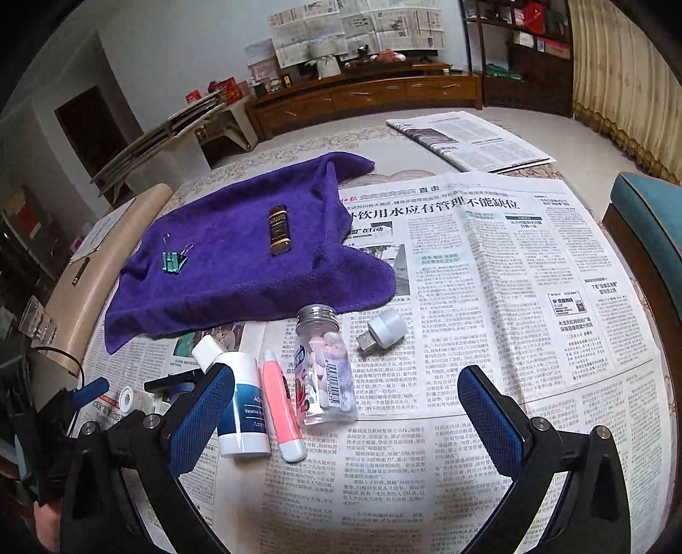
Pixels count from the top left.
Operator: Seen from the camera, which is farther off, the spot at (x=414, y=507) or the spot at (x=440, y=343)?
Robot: spot at (x=440, y=343)
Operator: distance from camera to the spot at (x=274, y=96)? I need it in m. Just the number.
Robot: 1.552
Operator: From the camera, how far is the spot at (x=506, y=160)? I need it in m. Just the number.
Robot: 0.293
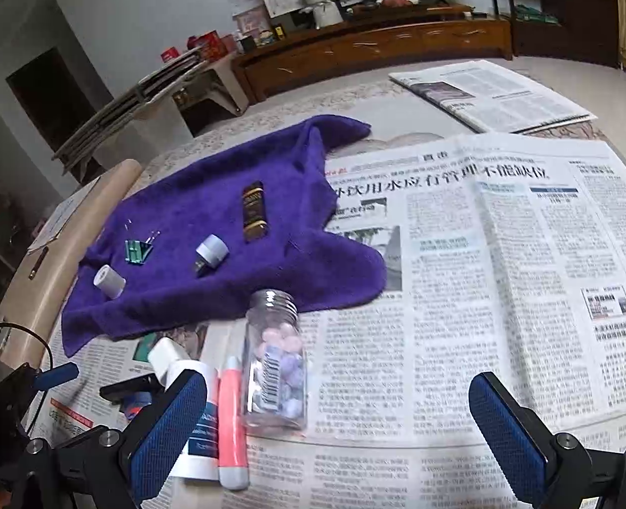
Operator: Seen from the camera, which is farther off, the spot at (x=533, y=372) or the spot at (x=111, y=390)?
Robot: spot at (x=111, y=390)
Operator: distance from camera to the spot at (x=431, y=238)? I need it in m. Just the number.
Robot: 0.209
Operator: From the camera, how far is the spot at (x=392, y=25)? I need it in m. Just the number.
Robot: 1.496
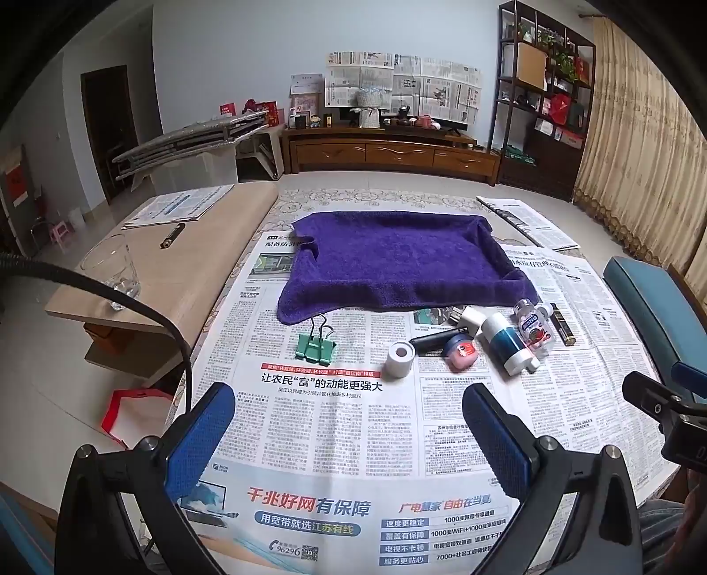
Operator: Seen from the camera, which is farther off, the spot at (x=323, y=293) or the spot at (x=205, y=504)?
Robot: spot at (x=323, y=293)
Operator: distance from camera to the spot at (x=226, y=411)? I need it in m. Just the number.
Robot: 0.097
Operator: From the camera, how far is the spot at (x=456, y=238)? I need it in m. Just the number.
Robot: 0.487
